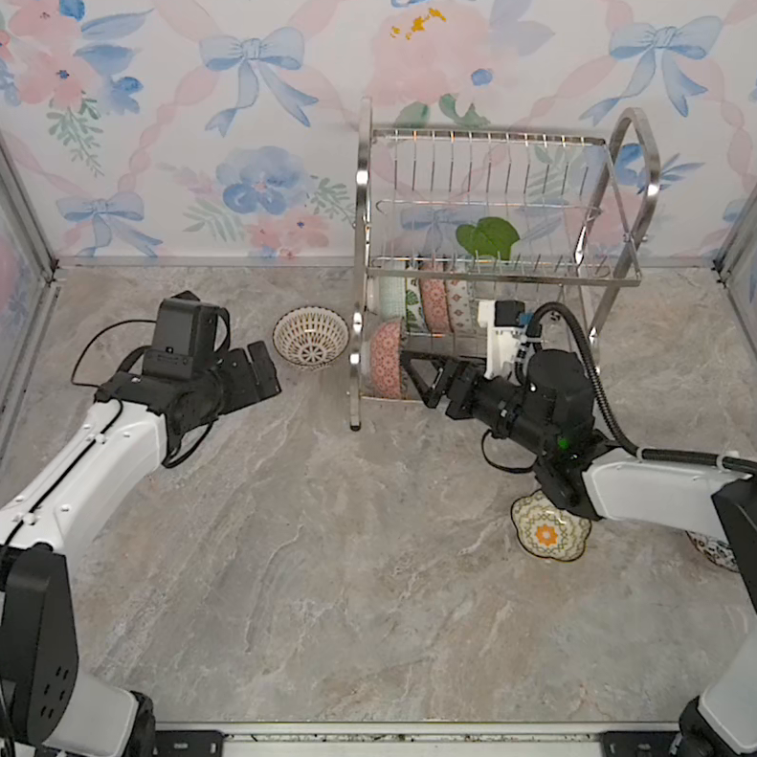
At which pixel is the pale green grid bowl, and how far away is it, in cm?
(392, 288), 101.7 cm
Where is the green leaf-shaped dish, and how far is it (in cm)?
(493, 237), 87.4 cm
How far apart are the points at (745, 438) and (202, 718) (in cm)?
81.2
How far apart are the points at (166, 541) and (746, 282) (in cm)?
103.8
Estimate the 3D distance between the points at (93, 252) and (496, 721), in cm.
95.8
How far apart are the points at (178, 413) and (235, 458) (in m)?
0.369
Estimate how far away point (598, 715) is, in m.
0.794
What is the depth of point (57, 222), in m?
1.198
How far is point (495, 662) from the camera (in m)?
0.828
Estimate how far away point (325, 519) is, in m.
0.939
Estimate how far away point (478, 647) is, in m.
0.840
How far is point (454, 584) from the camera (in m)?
0.886
